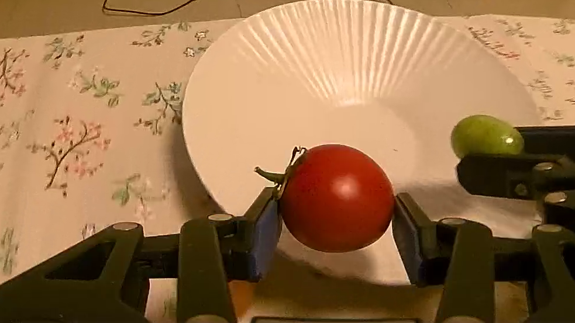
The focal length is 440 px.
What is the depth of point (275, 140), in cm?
24.5
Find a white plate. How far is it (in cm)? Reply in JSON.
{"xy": [376, 78], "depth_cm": 29.8}
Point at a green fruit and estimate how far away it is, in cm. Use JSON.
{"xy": [481, 134], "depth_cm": 18.2}
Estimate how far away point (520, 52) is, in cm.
36.7
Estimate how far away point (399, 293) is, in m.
0.200
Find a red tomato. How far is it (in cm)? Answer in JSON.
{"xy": [337, 202], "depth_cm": 13.2}
